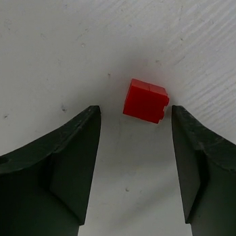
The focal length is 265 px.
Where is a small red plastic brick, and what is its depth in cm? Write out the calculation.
Position in the image: (146, 100)
Edge pixels: (127, 95), (165, 107)
Size in the image = √((165 - 127)² + (107 - 95)²) = 40 px
Actual size ≈ 2.0 cm
Distance from the camera = focal length · actual size / size in the image = 265 · 2.0 / 40 = 13.2 cm
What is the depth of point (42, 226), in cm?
7.1
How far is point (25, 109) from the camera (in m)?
0.148
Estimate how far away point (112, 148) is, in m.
0.155
